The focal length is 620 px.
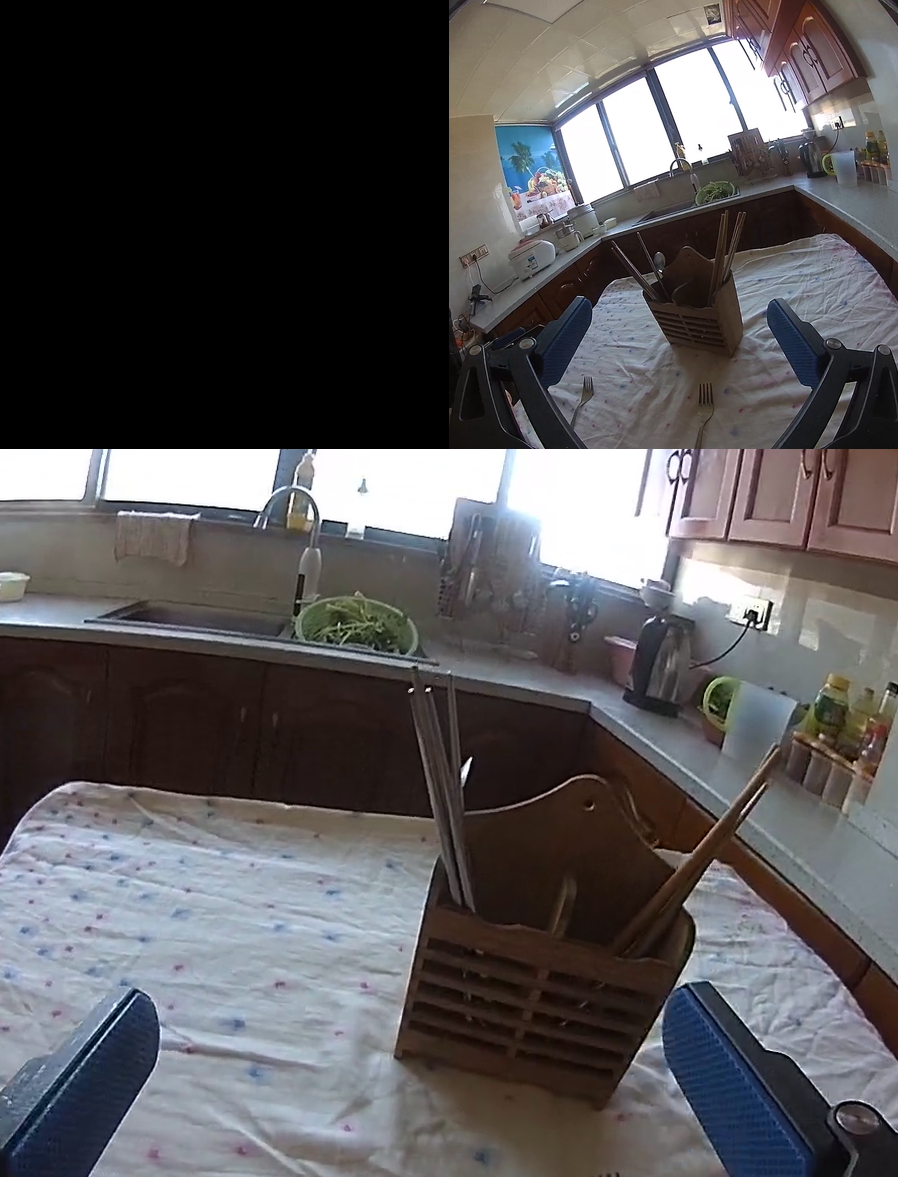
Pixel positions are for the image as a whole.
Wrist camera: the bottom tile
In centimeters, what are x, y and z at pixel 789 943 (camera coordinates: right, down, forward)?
(37.3, 14.1, 59.5)

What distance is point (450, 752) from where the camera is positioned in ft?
0.992

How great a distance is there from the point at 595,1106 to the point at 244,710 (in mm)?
1115

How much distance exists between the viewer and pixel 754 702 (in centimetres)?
107.2

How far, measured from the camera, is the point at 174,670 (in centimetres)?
119.2

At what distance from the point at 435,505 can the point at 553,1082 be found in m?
1.842

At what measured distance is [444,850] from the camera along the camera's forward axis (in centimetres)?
32.0

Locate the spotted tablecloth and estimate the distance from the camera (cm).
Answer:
(253, 914), 46.7 cm

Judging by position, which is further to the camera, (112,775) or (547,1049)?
(112,775)

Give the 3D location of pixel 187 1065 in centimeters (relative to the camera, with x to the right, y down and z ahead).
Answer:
(-14.9, 14.6, 31.5)

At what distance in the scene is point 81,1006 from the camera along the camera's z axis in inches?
12.83

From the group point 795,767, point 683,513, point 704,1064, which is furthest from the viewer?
point 683,513

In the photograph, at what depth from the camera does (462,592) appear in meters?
1.591

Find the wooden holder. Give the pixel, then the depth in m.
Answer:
(541,991), 0.336 m

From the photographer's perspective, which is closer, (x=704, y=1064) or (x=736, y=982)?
(x=704, y=1064)

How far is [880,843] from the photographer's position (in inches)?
34.83

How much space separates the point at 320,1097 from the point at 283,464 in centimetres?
188.9

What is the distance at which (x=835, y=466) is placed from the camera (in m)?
0.911

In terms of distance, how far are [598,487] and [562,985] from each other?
1990 mm
